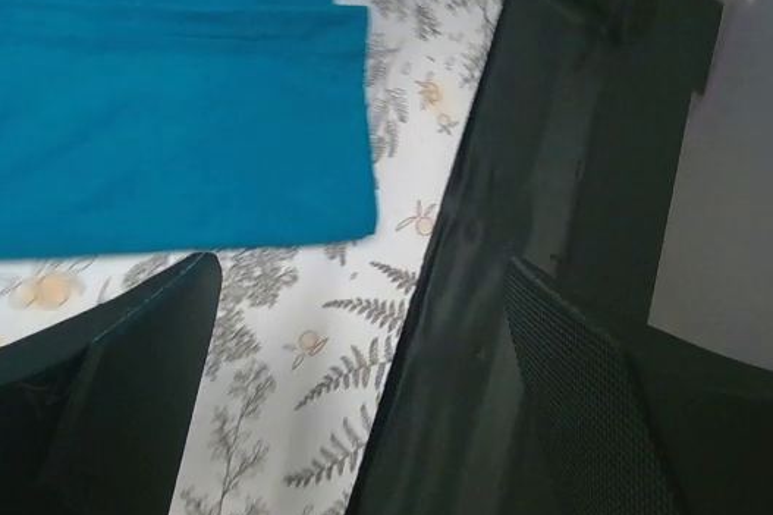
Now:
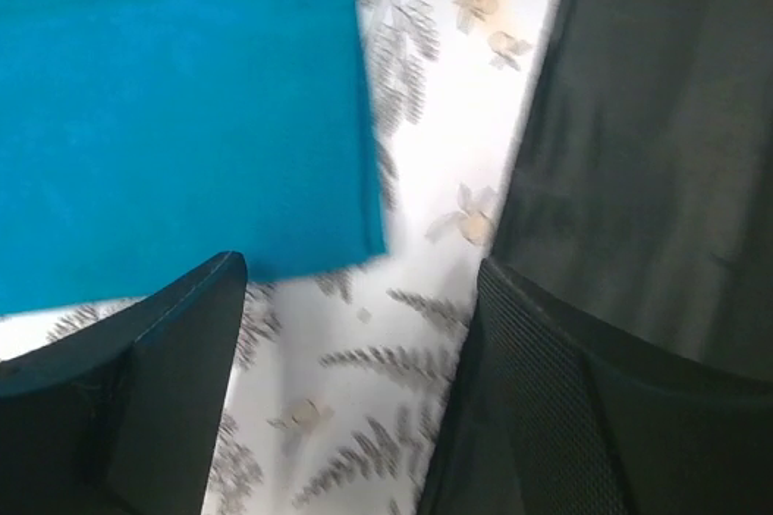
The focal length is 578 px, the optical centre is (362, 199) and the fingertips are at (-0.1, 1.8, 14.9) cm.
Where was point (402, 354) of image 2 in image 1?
[376, 303]
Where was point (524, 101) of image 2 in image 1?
[453, 154]
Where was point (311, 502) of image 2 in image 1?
[307, 405]
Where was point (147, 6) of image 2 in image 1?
[234, 60]
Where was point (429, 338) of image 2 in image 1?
[394, 294]
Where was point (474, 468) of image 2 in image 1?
[415, 382]
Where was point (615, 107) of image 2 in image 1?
[500, 166]
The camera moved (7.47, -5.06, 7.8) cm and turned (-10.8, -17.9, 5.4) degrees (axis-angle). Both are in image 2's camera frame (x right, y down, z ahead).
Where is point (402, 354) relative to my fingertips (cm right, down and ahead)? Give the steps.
Same point in image 1: (376, 303)
Lens distortion: small
Without the rotation = (376, 303) rotated by (10.8, 17.9, -5.4) degrees = (568, 184)
Parallax in y = 184 - 354 = -170 px
Pixels from centre = 184 - 199 = -15 px
Depth = (focal length * move down - pixels from centre * move ahead) / parallax = (578 * (-5.06) - (-15) * 7.8) / (-170) = (-2924.68 - (-117)) / (-170) = -2807.68 / (-170) = 16.5 cm
Right of the camera = (x - centre x) * depth / focal length = (402 - 362) * 16.5 / 578 = 1.1 cm
Down from the camera = (y - centre y) * depth / focal length = (354 - 199) * 16.5 / 578 = 4.4 cm
From the fingertips = (right, down, depth) - fingertips = (1.1, 4.4, 16.5) - (-0.1, 1.8, 14.9) = (1.2, 2.6, 1.6) cm
Between the fingers? no
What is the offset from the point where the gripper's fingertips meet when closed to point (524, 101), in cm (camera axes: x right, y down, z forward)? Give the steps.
Same point in image 1: (453, 154)
Lens distortion: small
Without the rotation = (453, 154) rotated by (10.8, 17.9, -5.4) degrees = (651, 10)
Parallax in x = 651 - 524 = 127 px
Pixels from centre = 651 - 362 = 289 px
Depth = (focal length * move right - pixels from centre * move ahead) / parallax = (578 * 7.47 - 289 * 7.8) / 127 = (4317.66 - 2254.2) / 127 = 2063.46 / 127 = 16.2 cm
Right of the camera = (x - centre x) * depth / focal length = (524 - 362) * 16.2 / 578 = 4.5 cm
Down from the camera = (y - centre y) * depth / focal length = (101 - 199) * 16.2 / 578 = -2.7 cm
From the fingertips = (right, down, depth) - fingertips = (4.5, -2.7, 16.2) - (-0.1, 1.8, 14.9) = (4.6, -4.5, 1.3) cm
Between the fingers? no
